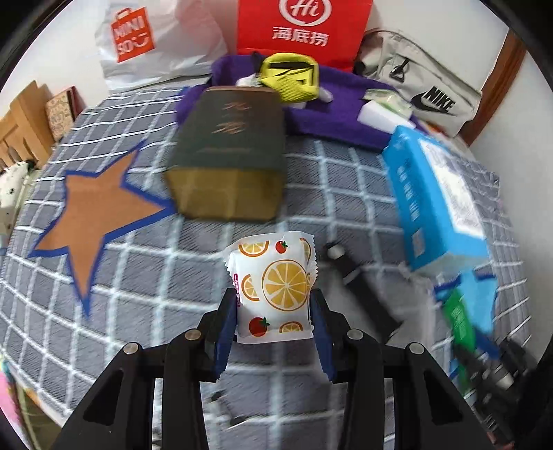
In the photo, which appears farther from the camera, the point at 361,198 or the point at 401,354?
the point at 361,198

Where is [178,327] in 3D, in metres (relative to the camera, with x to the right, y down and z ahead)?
(-0.065, 0.060, 0.128)

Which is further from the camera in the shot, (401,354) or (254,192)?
(254,192)

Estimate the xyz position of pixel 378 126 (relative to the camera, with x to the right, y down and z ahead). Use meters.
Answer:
(0.151, -0.163, 0.247)

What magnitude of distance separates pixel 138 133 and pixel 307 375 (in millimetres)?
316

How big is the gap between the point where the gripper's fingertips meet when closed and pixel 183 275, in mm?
67

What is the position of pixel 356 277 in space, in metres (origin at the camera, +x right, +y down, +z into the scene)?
(0.066, 0.029, 0.159)

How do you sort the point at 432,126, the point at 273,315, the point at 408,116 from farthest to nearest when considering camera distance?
the point at 432,126 > the point at 408,116 > the point at 273,315

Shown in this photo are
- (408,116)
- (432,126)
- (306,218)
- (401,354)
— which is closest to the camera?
(401,354)

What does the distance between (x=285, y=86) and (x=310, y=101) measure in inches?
3.71

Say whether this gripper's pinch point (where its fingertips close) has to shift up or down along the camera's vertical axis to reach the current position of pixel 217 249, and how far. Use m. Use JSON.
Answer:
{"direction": "up", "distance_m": 0.028}

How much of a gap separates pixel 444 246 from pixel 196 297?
0.626ft

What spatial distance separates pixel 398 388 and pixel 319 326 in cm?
4.7

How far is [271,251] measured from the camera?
0.113 metres

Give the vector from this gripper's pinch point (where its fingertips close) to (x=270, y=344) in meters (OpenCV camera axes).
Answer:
(-0.002, 0.036, 0.002)

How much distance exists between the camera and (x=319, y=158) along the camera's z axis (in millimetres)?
214

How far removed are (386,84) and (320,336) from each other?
0.457 meters

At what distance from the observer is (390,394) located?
0.120 m

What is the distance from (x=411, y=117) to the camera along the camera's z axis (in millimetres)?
263

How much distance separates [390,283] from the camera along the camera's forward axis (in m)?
0.162

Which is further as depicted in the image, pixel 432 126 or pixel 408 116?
pixel 432 126

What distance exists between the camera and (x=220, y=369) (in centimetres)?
7.0

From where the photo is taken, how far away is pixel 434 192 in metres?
0.144

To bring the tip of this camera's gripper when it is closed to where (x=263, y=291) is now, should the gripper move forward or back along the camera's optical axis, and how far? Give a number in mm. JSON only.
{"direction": "back", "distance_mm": 23}

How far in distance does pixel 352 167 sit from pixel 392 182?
0.050m

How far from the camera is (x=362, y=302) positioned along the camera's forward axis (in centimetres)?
15.1

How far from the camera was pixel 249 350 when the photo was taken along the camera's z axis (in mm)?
129
